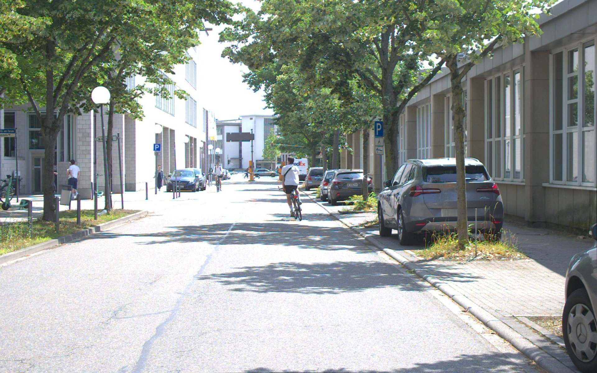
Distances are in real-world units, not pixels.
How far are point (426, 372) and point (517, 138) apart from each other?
74.2 feet

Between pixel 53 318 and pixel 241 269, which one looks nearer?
pixel 53 318

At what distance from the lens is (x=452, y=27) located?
15.2 m

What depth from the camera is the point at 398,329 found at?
9990 mm

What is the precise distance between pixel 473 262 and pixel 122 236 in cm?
1015

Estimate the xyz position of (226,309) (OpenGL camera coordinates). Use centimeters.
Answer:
(-74, -133, -1130)

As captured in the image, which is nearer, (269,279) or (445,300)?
(445,300)

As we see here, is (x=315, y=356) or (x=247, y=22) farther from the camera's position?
(x=247, y=22)

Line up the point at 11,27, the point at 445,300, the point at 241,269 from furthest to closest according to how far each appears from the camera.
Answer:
the point at 11,27
the point at 241,269
the point at 445,300

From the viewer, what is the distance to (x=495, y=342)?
928cm

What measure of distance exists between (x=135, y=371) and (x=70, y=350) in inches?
44.1

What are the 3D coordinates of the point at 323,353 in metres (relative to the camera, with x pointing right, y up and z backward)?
(0.22, -1.39, -8.74)

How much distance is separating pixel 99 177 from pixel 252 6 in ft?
78.4

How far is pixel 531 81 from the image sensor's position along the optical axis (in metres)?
27.8

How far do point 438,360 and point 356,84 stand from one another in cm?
2197

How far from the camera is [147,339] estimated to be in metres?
9.33

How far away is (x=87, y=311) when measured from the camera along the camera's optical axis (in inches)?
439

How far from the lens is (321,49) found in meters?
29.5

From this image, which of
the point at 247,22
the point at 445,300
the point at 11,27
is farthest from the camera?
the point at 247,22

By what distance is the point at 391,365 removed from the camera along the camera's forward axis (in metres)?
8.25

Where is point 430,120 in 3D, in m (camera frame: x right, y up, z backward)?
(5.85, 2.69, -46.66)

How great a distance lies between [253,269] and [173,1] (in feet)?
36.3

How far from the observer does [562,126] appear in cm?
2488
